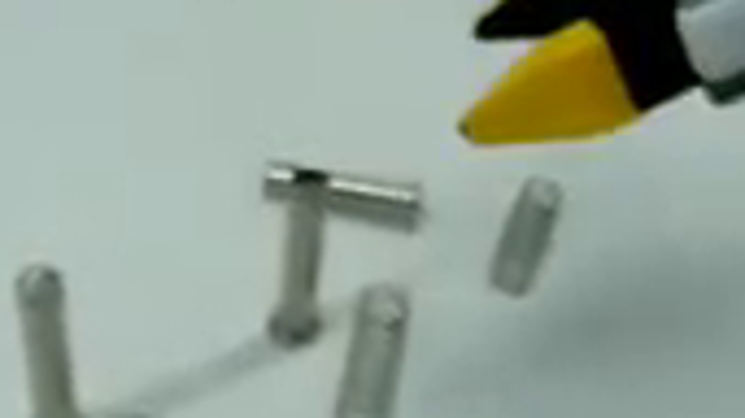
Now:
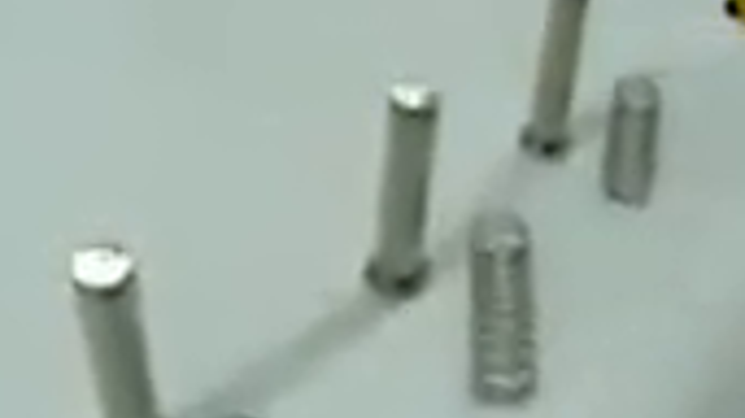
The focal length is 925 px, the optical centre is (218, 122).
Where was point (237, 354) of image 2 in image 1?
[157, 367]
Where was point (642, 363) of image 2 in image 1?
out of view
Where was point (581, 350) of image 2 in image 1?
[440, 403]
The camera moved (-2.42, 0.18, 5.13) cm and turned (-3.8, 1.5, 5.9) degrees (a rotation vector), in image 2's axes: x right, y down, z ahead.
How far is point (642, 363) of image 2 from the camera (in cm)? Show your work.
In image 1: out of view, so can't triangulate
Depth by eye: about 20.7 cm
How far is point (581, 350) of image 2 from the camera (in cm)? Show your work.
In image 1: (440, 403)
Lens distortion: too large to triangulate
Depth by eye: about 21.2 cm
